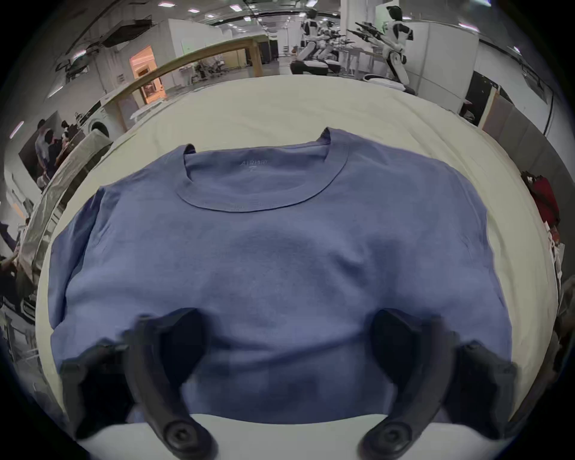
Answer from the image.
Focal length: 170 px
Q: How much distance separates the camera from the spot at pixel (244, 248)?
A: 144 mm
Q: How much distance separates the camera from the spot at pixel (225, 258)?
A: 141 mm
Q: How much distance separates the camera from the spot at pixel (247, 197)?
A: 170 mm
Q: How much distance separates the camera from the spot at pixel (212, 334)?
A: 115 mm
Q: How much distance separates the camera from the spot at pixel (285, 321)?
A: 118 mm
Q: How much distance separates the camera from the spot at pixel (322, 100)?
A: 272 mm
